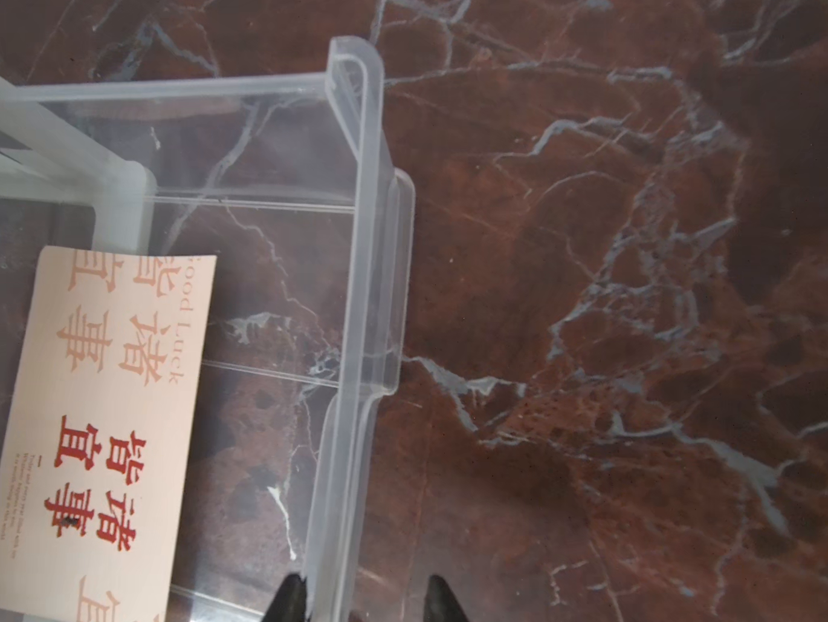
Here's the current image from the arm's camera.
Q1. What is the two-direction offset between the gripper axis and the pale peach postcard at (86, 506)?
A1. Left by 0.113 m and down by 0.036 m

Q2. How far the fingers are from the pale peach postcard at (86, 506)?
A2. Approx. 0.133 m

